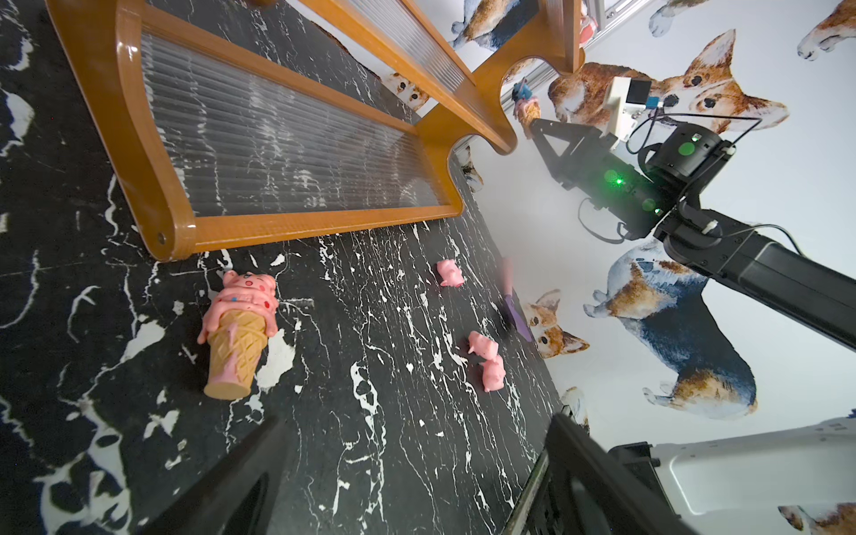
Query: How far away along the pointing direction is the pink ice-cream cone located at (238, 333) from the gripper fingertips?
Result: For the fingertips to be even with the pink ice-cream cone located at (238, 333), the arm must advance 6.9 cm.
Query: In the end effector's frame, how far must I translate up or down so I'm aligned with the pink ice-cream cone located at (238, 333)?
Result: In the gripper frame, the vertical correction needed to align with the pink ice-cream cone located at (238, 333) is 2.0 cm down.
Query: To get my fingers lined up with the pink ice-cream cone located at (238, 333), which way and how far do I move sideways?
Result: The lateral shift required before the jaws line up with the pink ice-cream cone located at (238, 333) is 10.0 cm left.
